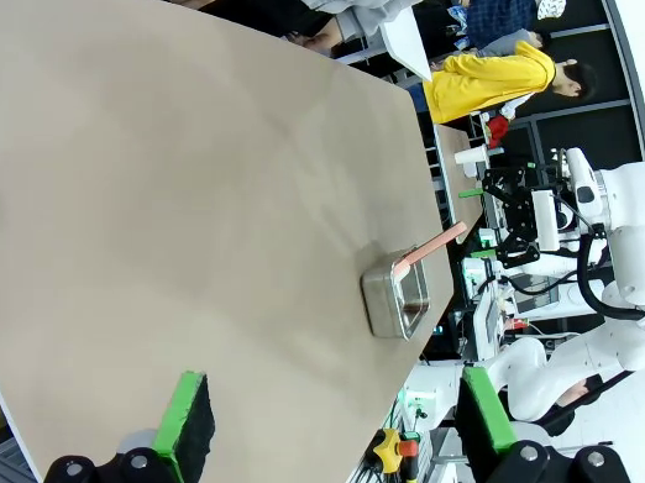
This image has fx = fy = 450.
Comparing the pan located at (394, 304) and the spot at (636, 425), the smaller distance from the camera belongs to the pan located at (394, 304).
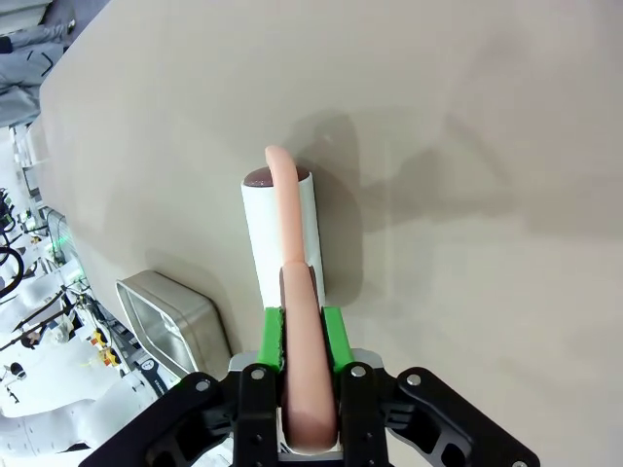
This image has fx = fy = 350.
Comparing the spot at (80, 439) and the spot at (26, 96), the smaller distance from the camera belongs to the spot at (80, 439).
